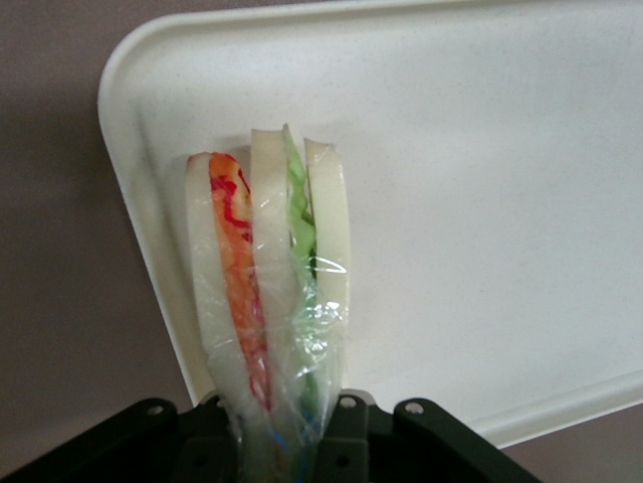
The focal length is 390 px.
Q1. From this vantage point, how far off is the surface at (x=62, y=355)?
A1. 17.6 cm

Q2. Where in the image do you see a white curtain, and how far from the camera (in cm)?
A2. no white curtain in this image

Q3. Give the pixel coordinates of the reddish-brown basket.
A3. not in frame

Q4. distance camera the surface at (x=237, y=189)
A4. 12.0 cm

